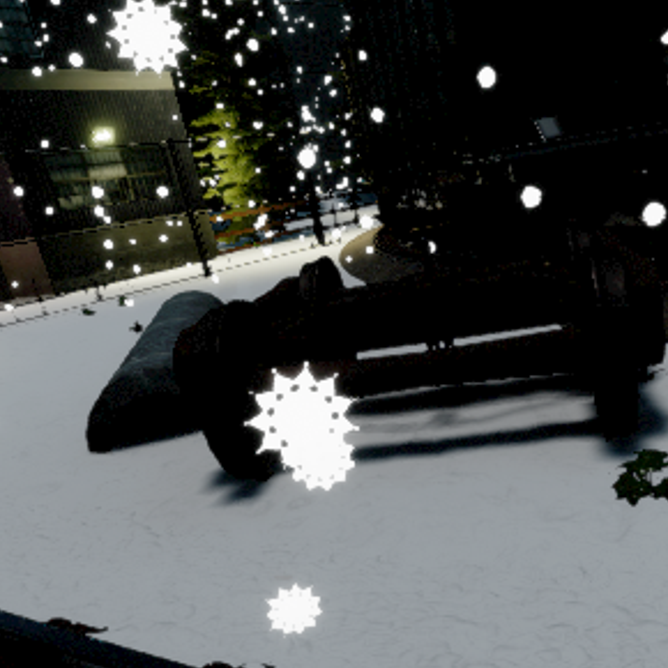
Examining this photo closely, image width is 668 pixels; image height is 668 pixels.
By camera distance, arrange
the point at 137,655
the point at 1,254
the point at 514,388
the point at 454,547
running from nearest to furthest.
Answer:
1. the point at 137,655
2. the point at 454,547
3. the point at 514,388
4. the point at 1,254

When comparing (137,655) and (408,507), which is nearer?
(137,655)

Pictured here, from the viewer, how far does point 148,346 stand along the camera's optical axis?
21.8 feet

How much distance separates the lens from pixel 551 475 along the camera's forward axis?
344cm

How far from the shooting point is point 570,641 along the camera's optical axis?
6.78ft

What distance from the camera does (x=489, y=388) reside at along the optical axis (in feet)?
17.0

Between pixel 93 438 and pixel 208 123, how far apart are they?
83.8 feet

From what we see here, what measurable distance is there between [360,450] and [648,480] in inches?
71.0

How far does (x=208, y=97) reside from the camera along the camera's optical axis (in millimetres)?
30562

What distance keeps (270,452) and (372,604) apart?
199 centimetres

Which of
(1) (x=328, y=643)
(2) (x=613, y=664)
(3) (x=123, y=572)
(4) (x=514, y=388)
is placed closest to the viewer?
(2) (x=613, y=664)

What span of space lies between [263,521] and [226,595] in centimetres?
92

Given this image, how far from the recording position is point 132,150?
2463cm

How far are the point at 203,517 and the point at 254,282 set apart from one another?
1247cm

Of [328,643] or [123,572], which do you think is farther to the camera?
[123,572]

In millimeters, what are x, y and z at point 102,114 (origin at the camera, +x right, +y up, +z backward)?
(-6193, 5805, -23834)

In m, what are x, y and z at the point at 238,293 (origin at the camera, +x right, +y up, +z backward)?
(-1.66, 0.60, -14.58)

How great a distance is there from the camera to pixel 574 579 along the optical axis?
248 centimetres

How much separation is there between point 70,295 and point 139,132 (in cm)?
599

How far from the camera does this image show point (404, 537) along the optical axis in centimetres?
314

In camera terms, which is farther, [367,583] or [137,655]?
[367,583]

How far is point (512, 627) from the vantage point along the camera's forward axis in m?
2.21

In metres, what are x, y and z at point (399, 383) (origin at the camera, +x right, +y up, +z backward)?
(0.37, -0.29, -4.10)
